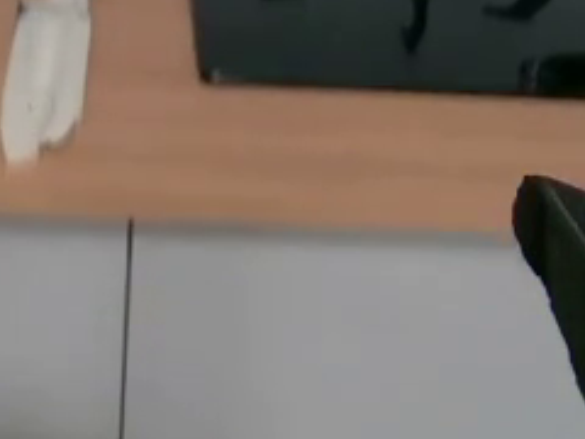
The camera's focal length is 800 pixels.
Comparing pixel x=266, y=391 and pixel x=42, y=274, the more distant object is pixel x=266, y=391.
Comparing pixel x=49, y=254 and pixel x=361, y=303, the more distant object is pixel x=361, y=303.
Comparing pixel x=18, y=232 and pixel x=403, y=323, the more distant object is pixel x=403, y=323.
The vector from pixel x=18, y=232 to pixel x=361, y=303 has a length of 19.1 cm.
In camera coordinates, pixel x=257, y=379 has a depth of 49.2 cm.
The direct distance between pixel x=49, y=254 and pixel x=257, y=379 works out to 16.4 cm.
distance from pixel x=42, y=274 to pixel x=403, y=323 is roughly 20.6 cm
